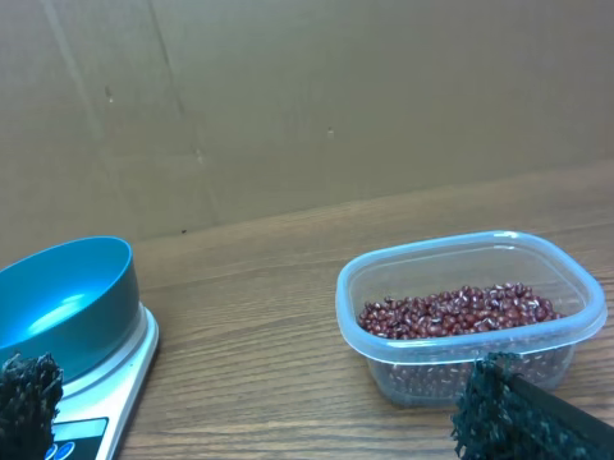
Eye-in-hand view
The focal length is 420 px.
Which way, and how far, should the hand shift sideways to be centered on the white scale @ (x=102, y=394)? (in metres)
0.134 meters left
Does aligning the hand with the blue bowl @ (x=54, y=306) involve moving right?
No
Given the gripper's current pointing direction, how far ahead of the fingertips is the blue bowl @ (x=54, y=306)? (in metres)
Approx. 0.286 meters
From the tips of the fingers, how far forward along the approach axis is the white scale @ (x=102, y=394)? (in metres)
Approx. 0.179 meters
